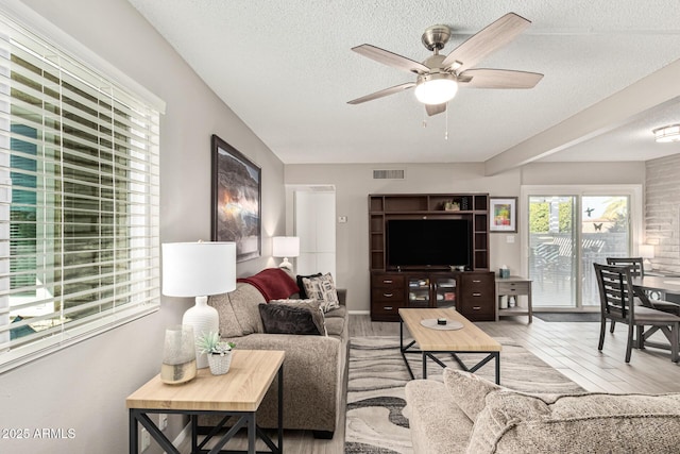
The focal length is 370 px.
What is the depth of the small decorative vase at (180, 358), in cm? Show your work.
Opposite edges: (180, 326), (179, 384)
Real span ≈ 26.1 cm
Span in pixels = √((180 - 179)² + (384 - 326)²) = 58 px
Distance = focal length · real span / span in pixels = 370 · 26.1 / 58 = 166.5 cm
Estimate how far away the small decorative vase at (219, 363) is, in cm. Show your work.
Opposite edges: (207, 357), (232, 357)
Real span ≈ 12.0 cm
Span in pixels = 232 - 207 = 25 px
Distance = focal length · real span / span in pixels = 370 · 12.0 / 25 = 177.6 cm
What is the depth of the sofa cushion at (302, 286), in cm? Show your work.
Opposite edges: (307, 275), (307, 298)
Real span ≈ 26.5 cm
Span in pixels = 298 - 275 = 23 px
Distance = focal length · real span / span in pixels = 370 · 26.5 / 23 = 426.3 cm
